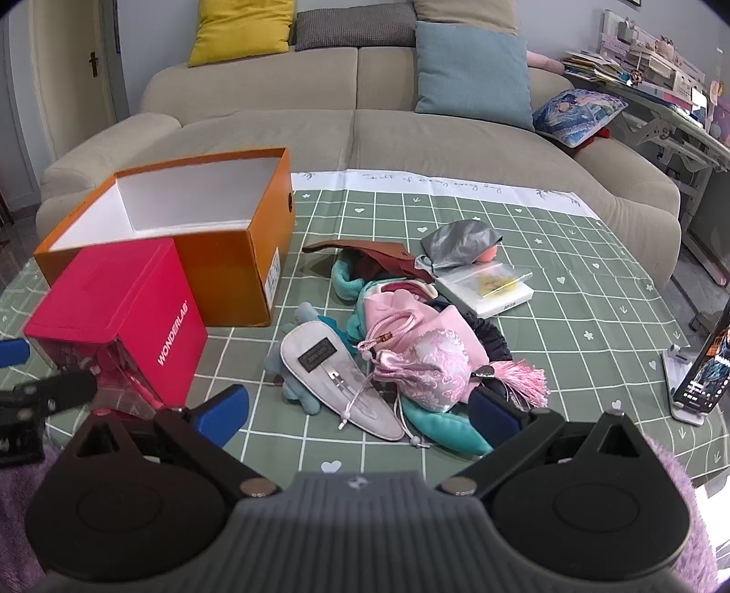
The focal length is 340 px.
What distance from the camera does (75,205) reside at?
677 millimetres

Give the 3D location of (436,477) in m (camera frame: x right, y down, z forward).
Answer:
(0.057, 0.126, 0.226)

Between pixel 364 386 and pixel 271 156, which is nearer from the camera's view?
pixel 364 386

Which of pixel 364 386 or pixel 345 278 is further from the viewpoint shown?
pixel 345 278

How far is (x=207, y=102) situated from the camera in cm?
106.7

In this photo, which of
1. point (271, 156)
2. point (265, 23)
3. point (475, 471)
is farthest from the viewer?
point (265, 23)

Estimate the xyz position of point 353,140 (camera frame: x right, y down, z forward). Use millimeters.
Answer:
(-16, -421, 788)

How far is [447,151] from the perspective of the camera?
2.350 ft

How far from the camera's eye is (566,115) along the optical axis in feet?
2.761

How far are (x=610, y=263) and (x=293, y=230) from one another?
0.486 meters

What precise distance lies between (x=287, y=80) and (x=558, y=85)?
106.5 cm

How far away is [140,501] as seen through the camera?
4.9 cm

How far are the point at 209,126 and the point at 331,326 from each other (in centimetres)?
105.0

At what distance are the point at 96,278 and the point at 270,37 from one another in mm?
1255

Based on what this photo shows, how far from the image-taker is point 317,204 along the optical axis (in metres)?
0.515

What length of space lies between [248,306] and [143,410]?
0.449ft

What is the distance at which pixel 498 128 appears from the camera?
91.2 cm

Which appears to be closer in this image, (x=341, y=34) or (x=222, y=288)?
(x=222, y=288)

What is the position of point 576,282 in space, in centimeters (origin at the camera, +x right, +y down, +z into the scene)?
(28.9, -3.4, 39.1)

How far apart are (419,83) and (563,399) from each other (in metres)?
1.103

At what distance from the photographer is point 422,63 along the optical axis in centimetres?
95.1

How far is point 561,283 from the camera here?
15.35 inches

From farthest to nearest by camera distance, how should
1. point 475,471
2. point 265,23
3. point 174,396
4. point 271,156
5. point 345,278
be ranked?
point 265,23 > point 271,156 > point 345,278 > point 174,396 > point 475,471
